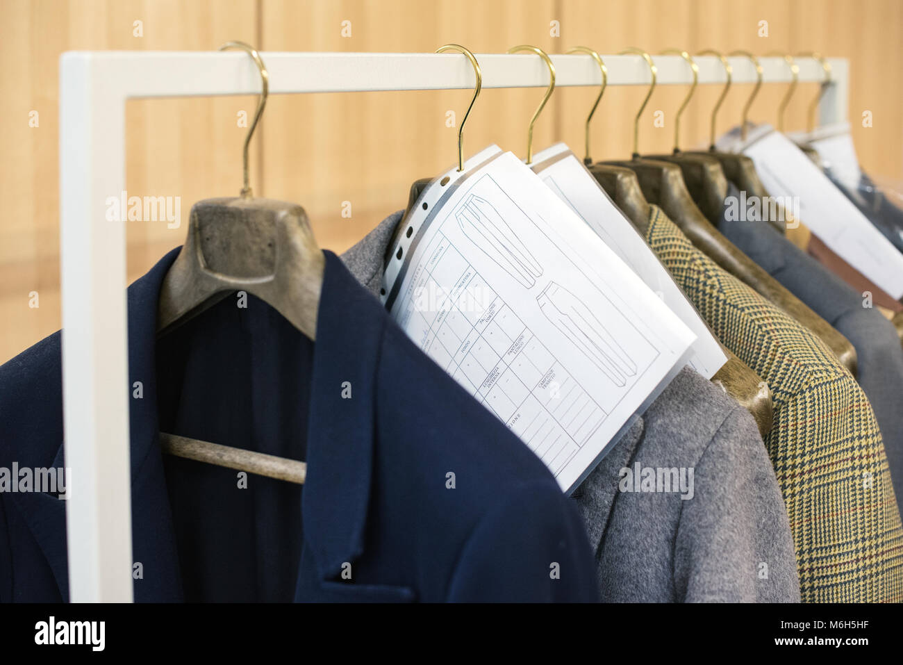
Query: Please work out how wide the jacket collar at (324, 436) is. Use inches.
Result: 11.1
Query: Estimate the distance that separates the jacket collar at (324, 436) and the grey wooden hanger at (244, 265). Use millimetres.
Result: 141
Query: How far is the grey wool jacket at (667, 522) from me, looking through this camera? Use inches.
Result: 43.7
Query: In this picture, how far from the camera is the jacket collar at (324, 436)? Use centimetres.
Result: 99.9
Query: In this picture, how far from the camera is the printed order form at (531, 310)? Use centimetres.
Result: 110.3
